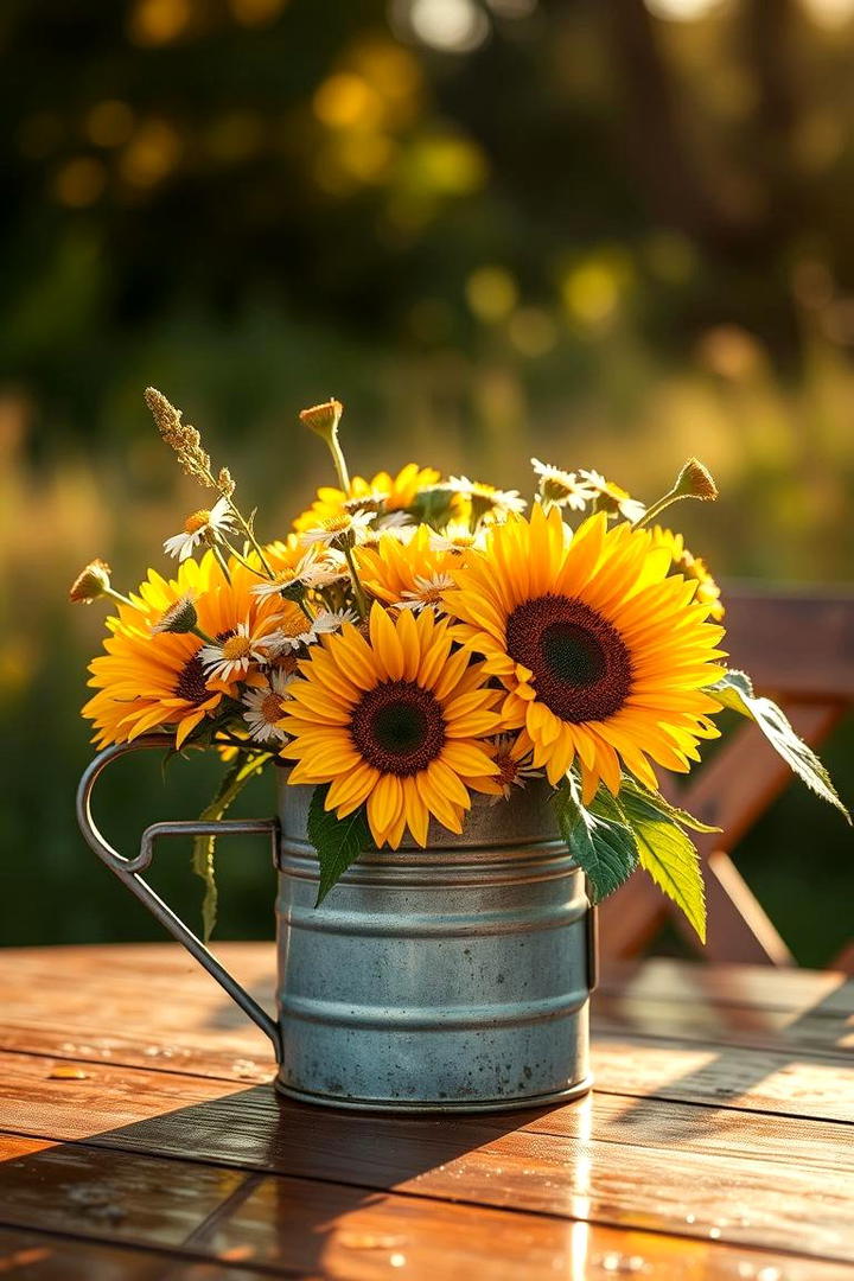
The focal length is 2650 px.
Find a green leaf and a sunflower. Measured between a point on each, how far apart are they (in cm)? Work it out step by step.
Green leaf: pixel (209, 843), depth ≈ 133.4 cm
Sunflower: pixel (591, 645), depth ≈ 123.8 cm
Offset in the image plane ≈ 21.1 cm
Depth offset = 133.4 − 123.8 = 9.6 cm
Distance = √(offset in the image plane² + depth offset²) = √(21.1² + 9.6²) = 23.2 cm
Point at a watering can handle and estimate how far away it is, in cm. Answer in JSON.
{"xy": [144, 860], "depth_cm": 127.7}
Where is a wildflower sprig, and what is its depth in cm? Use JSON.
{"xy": [198, 463], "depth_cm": 126.8}
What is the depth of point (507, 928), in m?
1.269
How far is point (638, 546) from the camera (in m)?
1.247
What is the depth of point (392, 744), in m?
1.232
